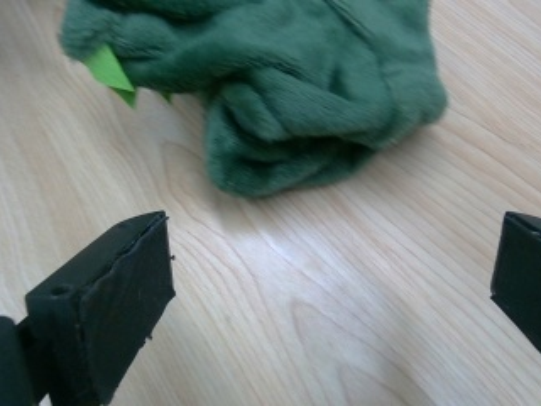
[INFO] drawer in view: no
